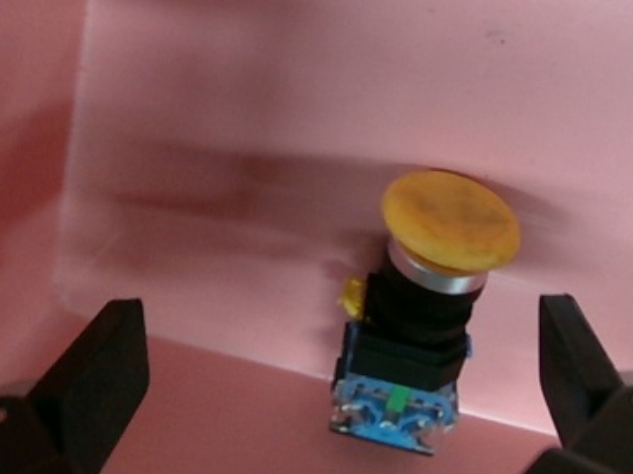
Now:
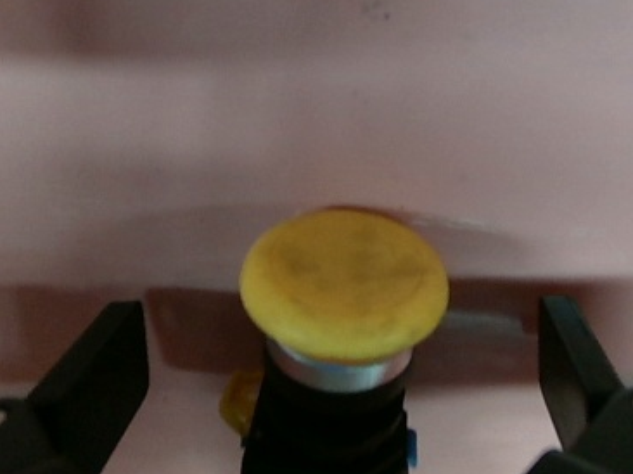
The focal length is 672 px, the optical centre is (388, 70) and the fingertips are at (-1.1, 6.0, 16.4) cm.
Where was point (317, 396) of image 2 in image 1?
[428, 293]
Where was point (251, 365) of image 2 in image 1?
[358, 275]
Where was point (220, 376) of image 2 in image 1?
[333, 279]
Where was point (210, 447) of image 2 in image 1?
[316, 333]
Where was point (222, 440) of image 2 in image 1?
[326, 329]
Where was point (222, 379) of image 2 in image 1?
[334, 282]
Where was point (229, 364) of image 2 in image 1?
[341, 271]
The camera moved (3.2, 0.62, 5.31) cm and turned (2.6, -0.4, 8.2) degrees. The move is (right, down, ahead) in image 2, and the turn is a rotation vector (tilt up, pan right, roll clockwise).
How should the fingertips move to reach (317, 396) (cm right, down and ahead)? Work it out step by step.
Match in image 1: (428, 293)
Lens distortion: small
With the camera's turn undone = (428, 293) rotated by (-2.6, 0.4, -8.2) degrees = (468, 319)
Parallax in x = 468 - 317 = 151 px
Pixels from centre = 468 - 388 = 80 px
Depth = (focal length * move right - pixels from centre * move ahead) / parallax = (672 * 3.2 - 80 * 5.31) / 151 = (2150.4 - 424.8) / 151 = 1725.6 / 151 = 11.4 cm
Right of the camera = (x - centre x) * depth / focal length = (317 - 388) * 11.4 / 672 = -1.2 cm
Down from the camera = (y - centre y) * depth / focal length = (396 - 70) * 11.4 / 672 = 5.5 cm
Offset = (right, down, depth) - fingertips = (-1.2, 5.5, 11.4) - (-1.1, 6.0, 16.4) = (-0.1, -0.5, -5.0) cm
Between the fingers? maybe
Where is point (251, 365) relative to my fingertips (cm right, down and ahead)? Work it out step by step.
Match in image 1: (358, 275)
Lens distortion: small
With the camera's turn undone = (358, 275) rotated by (-2.6, 0.4, -8.2) degrees = (394, 311)
Parallax in x = 394 - 251 = 143 px
Pixels from centre = 394 - 388 = 6 px
Depth = (focal length * move right - pixels from centre * move ahead) / parallax = (672 * 3.2 - 6 * 5.31) / 143 = (2150.4 - 31.86) / 143 = 2118.54 / 143 = 14.8 cm
Right of the camera = (x - centre x) * depth / focal length = (251 - 388) * 14.8 / 672 = -3.0 cm
Down from the camera = (y - centre y) * depth / focal length = (365 - 70) * 14.8 / 672 = 6.5 cm
Offset = (right, down, depth) - fingertips = (-3.0, 6.5, 14.8) - (-1.1, 6.0, 16.4) = (-1.9, 0.5, -1.6) cm
Between the fingers? yes
